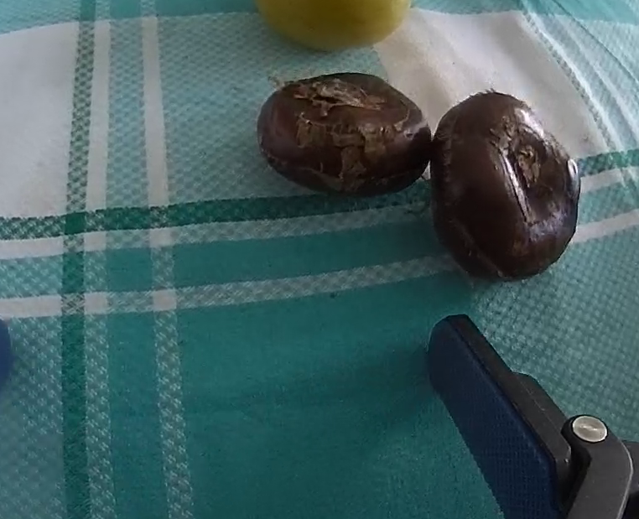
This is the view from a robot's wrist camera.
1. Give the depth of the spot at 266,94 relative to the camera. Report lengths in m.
0.151 m
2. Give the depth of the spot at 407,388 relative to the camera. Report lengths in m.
0.120 m
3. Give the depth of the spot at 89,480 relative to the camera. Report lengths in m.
0.097 m
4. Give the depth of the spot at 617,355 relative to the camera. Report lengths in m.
0.131 m
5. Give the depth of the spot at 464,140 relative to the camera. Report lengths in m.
0.115 m
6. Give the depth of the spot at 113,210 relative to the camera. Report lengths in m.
0.125 m
